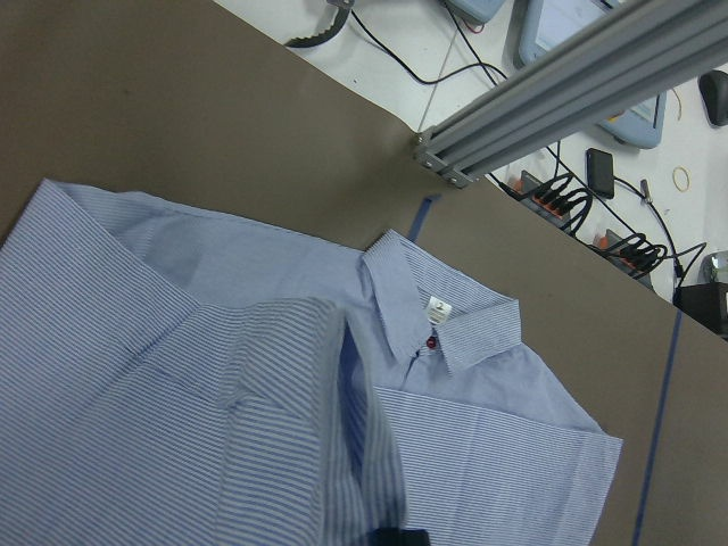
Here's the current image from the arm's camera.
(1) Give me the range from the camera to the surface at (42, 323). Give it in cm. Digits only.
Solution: 36.3
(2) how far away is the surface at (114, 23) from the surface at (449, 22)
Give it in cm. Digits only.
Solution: 41.2
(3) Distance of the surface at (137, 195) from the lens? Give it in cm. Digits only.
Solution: 40.3
